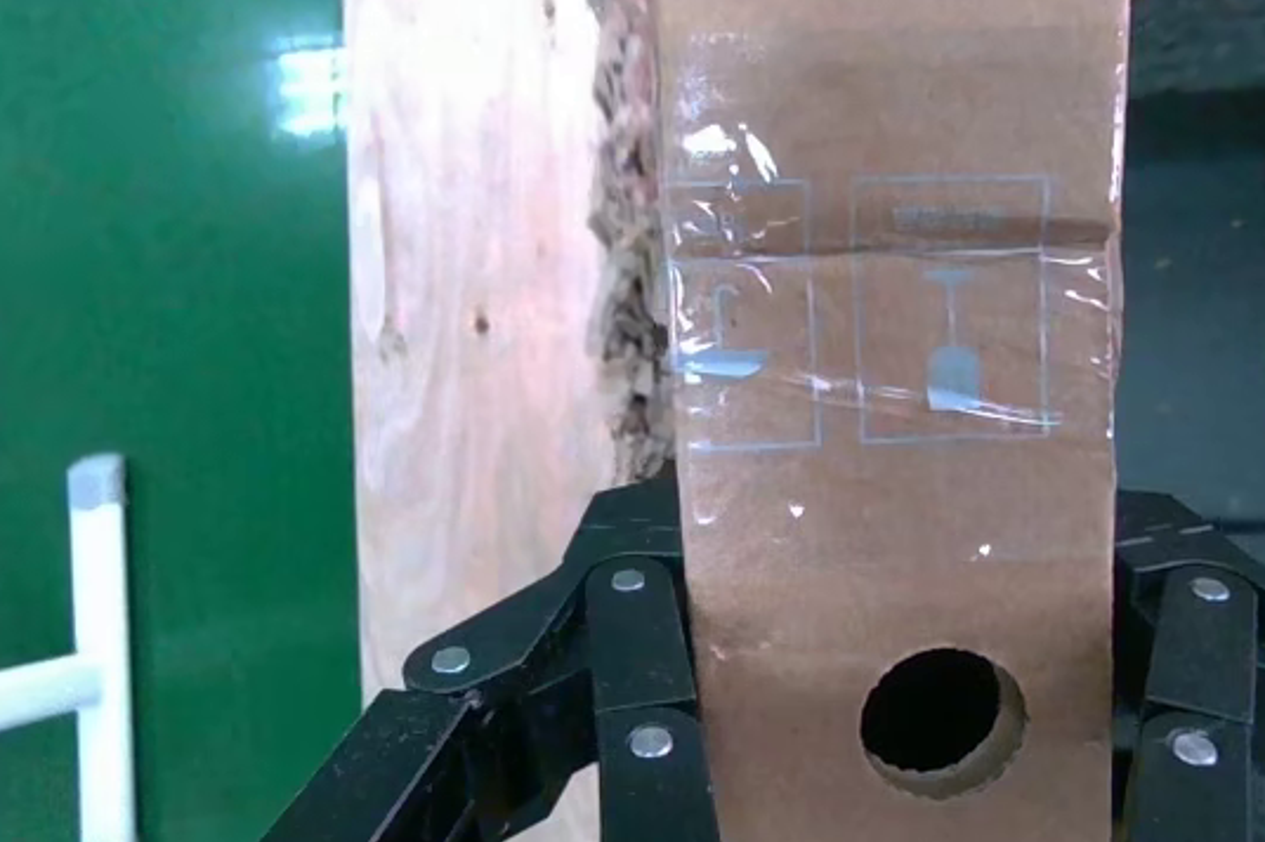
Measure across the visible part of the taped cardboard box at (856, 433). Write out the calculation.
Real size ≈ 5.1 cm
Endpoints: (681, 435), (1110, 432)
Size in pixels = √((1110 − 681)² + (435 − 432)²) = 429 px
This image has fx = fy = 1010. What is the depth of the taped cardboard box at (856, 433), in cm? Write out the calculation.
Distance from the camera = focal length × real size / size in pixels = 1010 × 5.1 / 429 = 12.0 cm
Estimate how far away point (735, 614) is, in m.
0.124
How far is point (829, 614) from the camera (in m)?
0.124
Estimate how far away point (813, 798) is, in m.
0.129
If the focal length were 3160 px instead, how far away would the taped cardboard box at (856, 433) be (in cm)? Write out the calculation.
Distance from the camera = focal length × real size / size in pixels = 3160 × 5.1 / 429 = 37.6 cm
